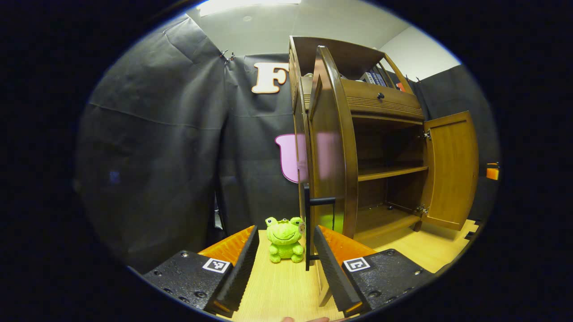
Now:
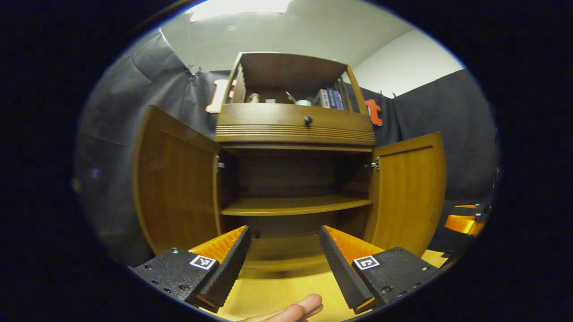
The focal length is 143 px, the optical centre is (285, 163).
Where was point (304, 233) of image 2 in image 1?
[361, 208]
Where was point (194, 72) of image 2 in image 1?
[228, 57]
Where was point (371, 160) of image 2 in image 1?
[423, 131]
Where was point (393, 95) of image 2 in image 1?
[417, 79]
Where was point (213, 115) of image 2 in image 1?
[260, 95]
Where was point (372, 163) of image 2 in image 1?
[424, 134]
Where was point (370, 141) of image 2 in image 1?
[420, 115]
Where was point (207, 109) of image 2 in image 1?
[254, 90]
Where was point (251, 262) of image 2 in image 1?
hidden
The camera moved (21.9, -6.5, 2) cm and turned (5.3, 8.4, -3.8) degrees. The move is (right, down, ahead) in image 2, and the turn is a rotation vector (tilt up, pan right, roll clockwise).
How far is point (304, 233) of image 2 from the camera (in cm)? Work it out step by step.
In image 1: (361, 208)
Lens distortion: too large to triangulate
Depth by eye: about 77.6 cm
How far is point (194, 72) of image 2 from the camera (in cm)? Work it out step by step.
In image 1: (228, 57)
Lens distortion: too large to triangulate
Depth by eye: about 72.1 cm
